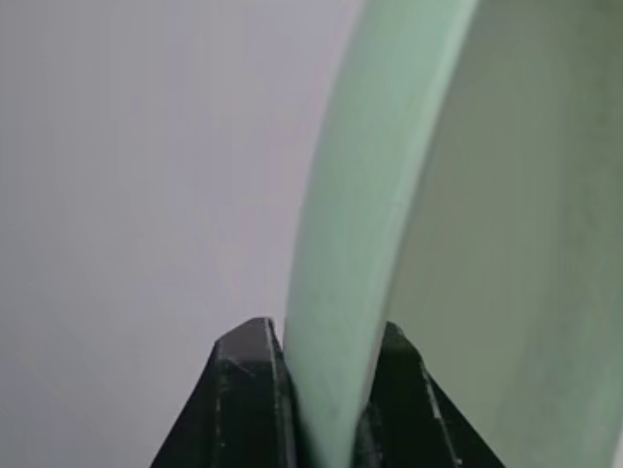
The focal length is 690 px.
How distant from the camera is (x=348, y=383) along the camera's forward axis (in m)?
0.07

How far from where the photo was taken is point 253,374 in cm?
6.7

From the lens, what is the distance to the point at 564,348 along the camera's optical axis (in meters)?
0.19

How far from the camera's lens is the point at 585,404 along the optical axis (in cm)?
19.8

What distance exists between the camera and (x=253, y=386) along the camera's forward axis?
0.214 ft

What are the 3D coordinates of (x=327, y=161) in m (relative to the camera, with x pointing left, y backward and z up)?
(-0.001, -0.072, 0.007)

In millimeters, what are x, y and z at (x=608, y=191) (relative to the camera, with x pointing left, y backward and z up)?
(-78, -193, 11)

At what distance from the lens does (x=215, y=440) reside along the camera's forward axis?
0.196ft

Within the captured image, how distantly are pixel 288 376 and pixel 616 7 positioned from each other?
13.6cm

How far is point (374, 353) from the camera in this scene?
0.217ft

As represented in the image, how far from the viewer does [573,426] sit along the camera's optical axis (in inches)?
7.67

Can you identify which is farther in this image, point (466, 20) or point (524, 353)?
point (524, 353)

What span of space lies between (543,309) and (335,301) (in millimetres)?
129

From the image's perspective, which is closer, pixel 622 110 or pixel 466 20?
pixel 466 20

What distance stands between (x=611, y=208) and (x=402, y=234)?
0.15 m

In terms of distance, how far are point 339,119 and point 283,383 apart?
27 mm

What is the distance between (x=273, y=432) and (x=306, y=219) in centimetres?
2.3

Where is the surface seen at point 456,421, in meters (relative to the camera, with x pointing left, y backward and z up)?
(-0.014, -0.066, -0.018)

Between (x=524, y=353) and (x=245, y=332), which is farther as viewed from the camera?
(x=524, y=353)

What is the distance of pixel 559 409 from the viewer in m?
0.19

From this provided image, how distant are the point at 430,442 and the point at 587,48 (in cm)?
13.3
